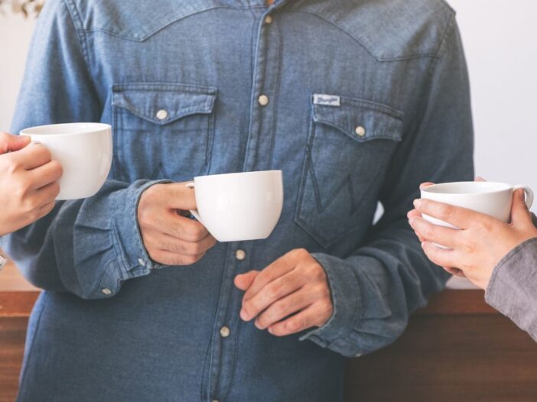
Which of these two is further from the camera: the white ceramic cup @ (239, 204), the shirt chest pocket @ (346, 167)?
The shirt chest pocket.
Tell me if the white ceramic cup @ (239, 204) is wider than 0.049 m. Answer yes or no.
Yes.
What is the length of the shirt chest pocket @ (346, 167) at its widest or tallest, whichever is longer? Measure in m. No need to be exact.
Roughly 0.2 m.
